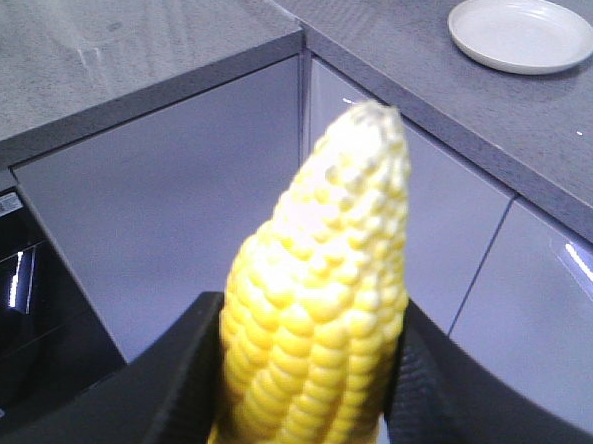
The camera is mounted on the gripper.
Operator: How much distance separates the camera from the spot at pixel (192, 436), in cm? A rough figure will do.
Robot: 9 centimetres.
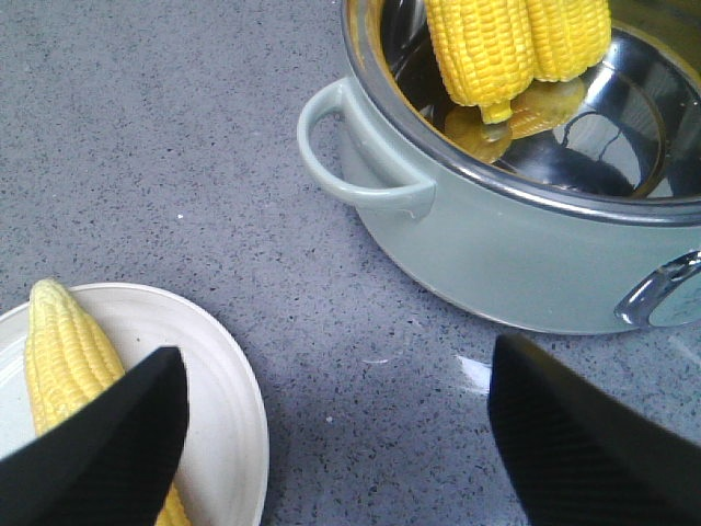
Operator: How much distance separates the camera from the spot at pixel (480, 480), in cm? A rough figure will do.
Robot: 28 centimetres.
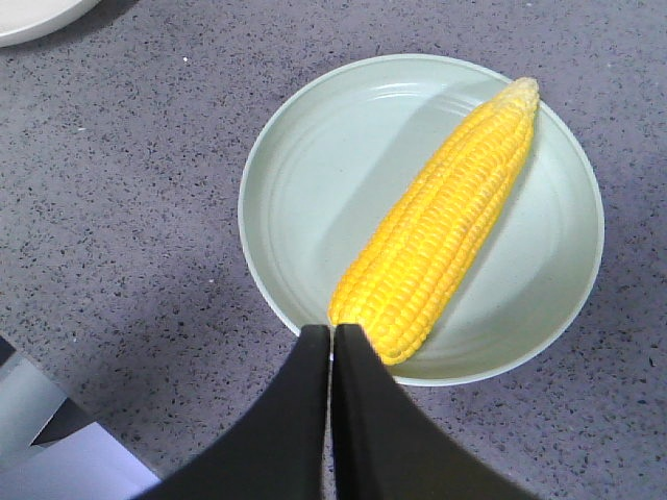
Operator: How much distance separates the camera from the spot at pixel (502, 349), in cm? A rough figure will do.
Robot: 26 centimetres.
